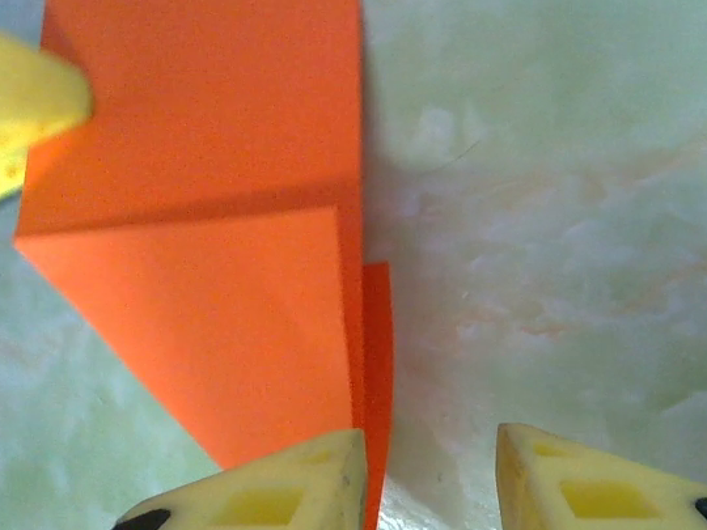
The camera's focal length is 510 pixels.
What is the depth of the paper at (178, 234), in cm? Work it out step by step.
True span ≈ 9.7 cm
Opposite edges: (20, 214), (361, 257)
Span in the image = sqrt((361 - 20)^2 + (257 - 214)^2) = 344 px
Distance = focal length * true span / span in the image = 510 * 9.7 / 344 = 14.4 cm
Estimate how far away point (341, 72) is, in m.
0.175
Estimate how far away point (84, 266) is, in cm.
14.1
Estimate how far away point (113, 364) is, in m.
0.216
